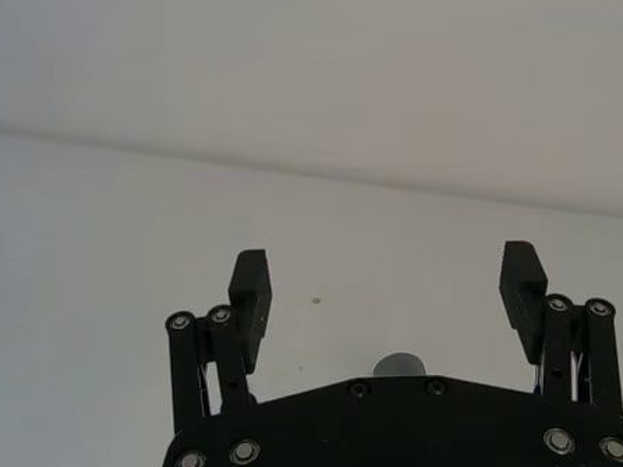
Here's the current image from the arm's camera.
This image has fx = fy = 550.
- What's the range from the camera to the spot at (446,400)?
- The z-distance from the camera to the spot at (446,400) is 11.2 cm.
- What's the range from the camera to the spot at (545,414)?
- The z-distance from the camera to the spot at (545,414) is 10.7 cm.
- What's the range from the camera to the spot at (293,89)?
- The z-distance from the camera to the spot at (293,89) is 45.2 cm.
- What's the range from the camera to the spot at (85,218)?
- The z-distance from the camera to the spot at (85,218) is 43.7 cm.
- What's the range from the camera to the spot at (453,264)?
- The z-distance from the camera to the spot at (453,264) is 37.4 cm.
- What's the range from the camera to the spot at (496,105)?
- The z-distance from the camera to the spot at (496,105) is 40.5 cm.
